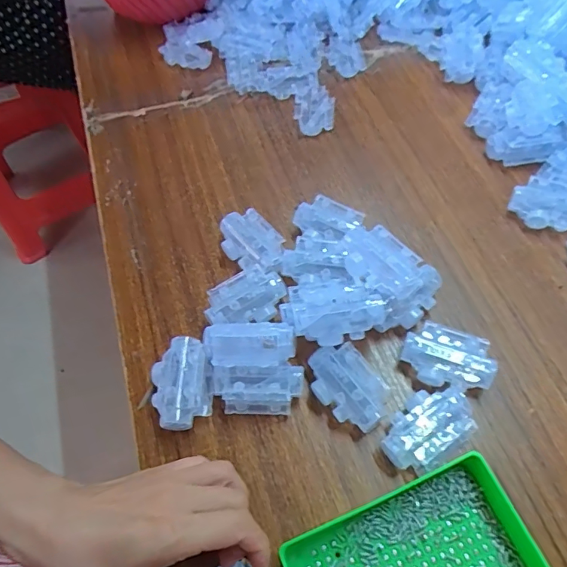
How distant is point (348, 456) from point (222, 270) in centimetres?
19.7

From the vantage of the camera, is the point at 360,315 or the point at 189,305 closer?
the point at 360,315

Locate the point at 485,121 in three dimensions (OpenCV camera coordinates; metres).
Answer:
(0.215, -0.173, 0.497)

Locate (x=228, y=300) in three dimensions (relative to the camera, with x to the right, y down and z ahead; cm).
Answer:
(-4.6, 1.4, 39.0)

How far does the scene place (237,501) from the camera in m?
0.299

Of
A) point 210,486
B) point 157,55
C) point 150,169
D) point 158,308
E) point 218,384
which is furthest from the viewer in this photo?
point 157,55

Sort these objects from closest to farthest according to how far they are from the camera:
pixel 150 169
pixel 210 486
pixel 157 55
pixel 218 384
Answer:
pixel 210 486 < pixel 218 384 < pixel 150 169 < pixel 157 55

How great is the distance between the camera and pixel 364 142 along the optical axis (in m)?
0.503

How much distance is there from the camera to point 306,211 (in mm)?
441

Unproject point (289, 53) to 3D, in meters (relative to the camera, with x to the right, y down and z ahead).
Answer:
(0.008, -0.292, 0.591)

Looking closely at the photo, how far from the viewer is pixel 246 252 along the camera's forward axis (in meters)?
0.420

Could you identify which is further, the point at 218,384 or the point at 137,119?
the point at 137,119

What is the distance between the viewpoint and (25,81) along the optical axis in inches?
34.19

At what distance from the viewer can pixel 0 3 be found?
773 mm

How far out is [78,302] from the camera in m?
1.189

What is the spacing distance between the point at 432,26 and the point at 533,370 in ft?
1.457

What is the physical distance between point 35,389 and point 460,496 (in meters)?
0.999

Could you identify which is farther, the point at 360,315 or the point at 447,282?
the point at 447,282

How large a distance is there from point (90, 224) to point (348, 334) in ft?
3.160

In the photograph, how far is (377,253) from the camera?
1.230ft

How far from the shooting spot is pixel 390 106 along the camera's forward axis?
1.726 feet

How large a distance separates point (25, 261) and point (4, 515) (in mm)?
1041

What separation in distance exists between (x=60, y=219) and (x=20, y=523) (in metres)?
0.993
